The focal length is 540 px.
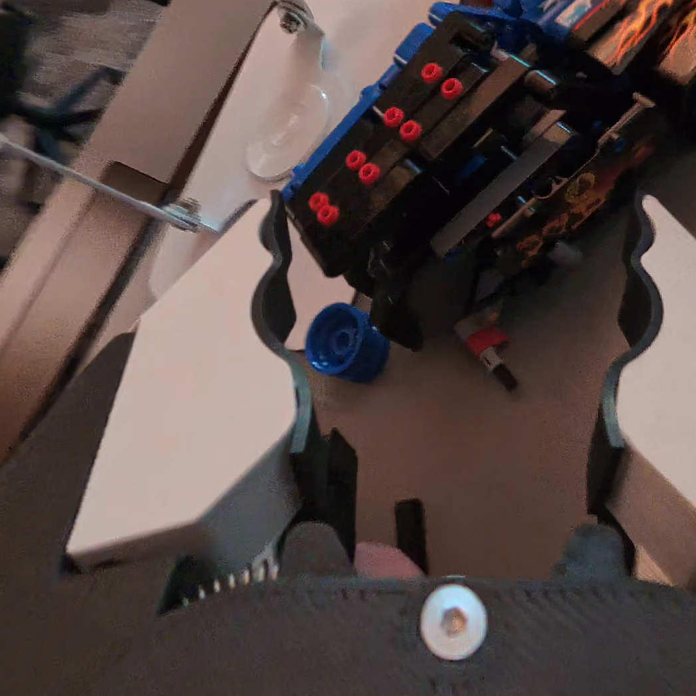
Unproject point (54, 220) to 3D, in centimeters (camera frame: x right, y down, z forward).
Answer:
(-22.7, -11.2, 48.0)

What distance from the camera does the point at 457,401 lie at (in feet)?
0.69

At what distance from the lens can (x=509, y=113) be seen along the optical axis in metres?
0.13

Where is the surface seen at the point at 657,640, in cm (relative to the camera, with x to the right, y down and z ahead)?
(2.8, 2.6, 4.9)

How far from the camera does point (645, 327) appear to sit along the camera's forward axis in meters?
0.09

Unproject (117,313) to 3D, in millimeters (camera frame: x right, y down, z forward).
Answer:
(-139, -29, 382)

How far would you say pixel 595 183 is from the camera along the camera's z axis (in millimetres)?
141

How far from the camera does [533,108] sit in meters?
0.13

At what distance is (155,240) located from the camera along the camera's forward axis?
379 millimetres

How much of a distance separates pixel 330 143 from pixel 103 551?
119 mm

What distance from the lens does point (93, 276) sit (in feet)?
1.36

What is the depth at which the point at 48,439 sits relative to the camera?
8.4 centimetres

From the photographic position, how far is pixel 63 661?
0.206 ft
